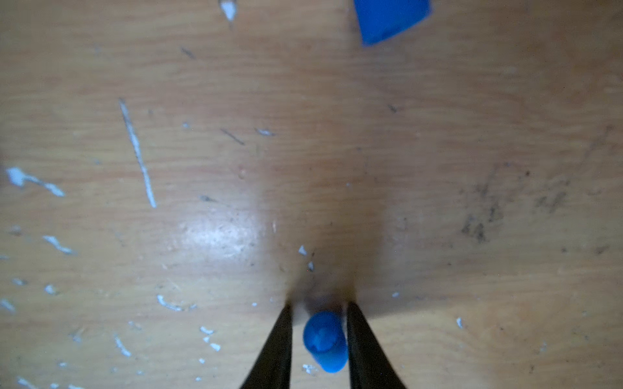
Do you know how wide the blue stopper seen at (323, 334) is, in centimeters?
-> 1.5 centimeters
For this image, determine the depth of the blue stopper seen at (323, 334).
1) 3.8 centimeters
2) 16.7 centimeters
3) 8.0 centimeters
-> 3) 8.0 centimeters
